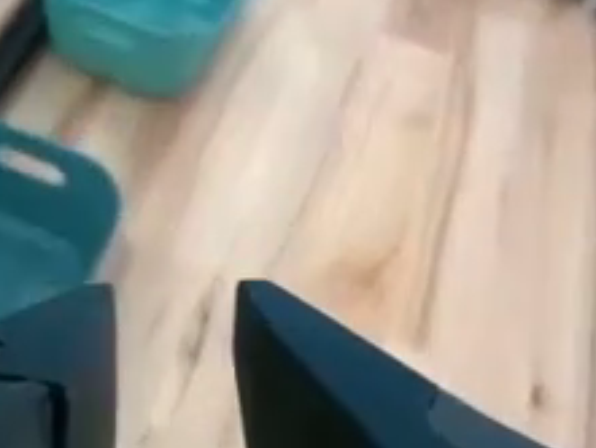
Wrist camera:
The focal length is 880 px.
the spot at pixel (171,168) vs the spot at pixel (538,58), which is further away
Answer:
The spot at pixel (538,58) is the farther one.
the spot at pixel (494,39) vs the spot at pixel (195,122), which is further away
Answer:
The spot at pixel (494,39) is the farther one.
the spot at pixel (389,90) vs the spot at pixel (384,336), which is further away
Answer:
The spot at pixel (389,90) is the farther one.
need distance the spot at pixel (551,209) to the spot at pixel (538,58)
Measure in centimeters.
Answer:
Just about 12.3 cm.
